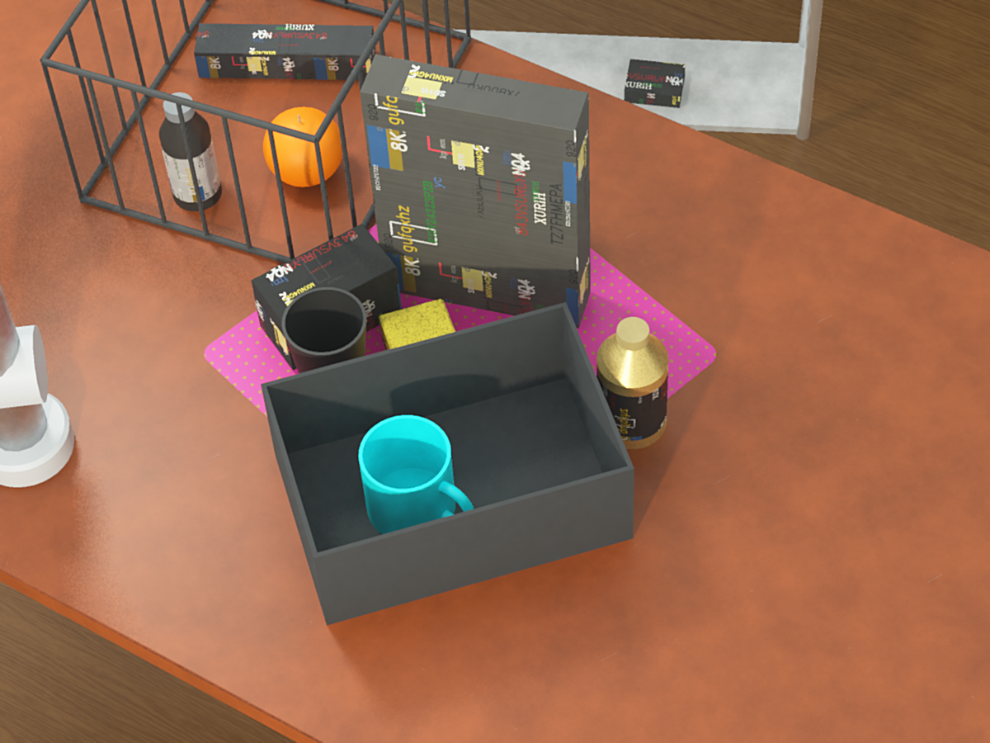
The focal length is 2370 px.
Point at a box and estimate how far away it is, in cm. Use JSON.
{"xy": [480, 186], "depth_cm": 224.7}
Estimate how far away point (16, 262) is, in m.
2.468
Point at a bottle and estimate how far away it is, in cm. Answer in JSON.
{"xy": [634, 381], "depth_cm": 221.5}
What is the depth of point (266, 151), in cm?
247.3
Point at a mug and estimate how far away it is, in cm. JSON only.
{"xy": [407, 474], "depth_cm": 228.6}
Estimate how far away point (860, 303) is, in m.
2.394
